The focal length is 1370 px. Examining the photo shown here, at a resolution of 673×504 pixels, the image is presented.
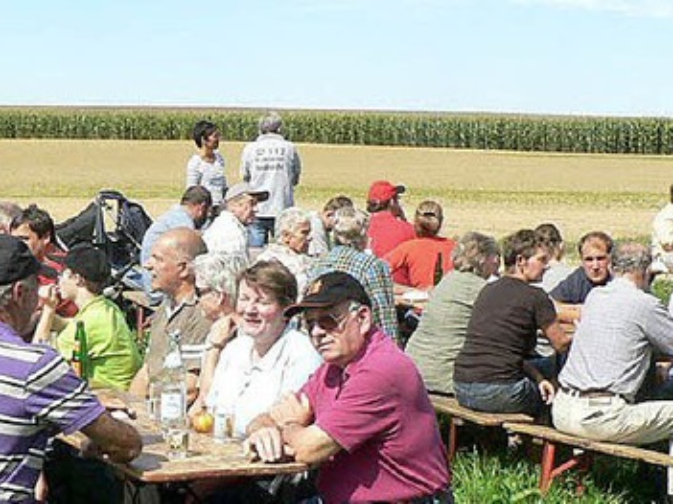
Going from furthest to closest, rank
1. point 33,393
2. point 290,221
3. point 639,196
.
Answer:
point 639,196
point 290,221
point 33,393

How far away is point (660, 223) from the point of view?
14434mm

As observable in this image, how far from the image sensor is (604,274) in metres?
8.96

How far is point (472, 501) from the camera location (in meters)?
7.02

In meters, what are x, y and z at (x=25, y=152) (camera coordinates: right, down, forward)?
(-13.00, -4.17, 57.06)

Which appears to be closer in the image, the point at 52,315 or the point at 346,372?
the point at 346,372

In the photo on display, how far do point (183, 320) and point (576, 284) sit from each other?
11.9 feet

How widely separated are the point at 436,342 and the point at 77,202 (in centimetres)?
2754

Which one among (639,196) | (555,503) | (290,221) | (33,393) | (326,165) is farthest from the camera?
(326,165)

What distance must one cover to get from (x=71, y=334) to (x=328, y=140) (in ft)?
208

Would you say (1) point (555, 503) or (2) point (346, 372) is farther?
(1) point (555, 503)

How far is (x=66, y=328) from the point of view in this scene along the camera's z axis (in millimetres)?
6865

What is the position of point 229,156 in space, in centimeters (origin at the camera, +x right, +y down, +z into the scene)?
(-440, -393, 5604)

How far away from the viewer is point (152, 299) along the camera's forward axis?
1098cm

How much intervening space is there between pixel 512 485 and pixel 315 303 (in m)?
2.90

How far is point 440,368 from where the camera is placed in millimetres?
7993

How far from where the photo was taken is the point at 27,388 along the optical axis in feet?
13.8

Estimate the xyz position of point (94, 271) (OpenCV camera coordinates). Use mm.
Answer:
(-1168, 93, 6600)

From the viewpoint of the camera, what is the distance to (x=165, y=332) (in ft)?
21.8

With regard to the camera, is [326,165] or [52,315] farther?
[326,165]

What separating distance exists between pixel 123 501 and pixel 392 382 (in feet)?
4.72

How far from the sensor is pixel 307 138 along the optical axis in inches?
2773

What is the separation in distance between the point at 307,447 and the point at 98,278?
2200 millimetres
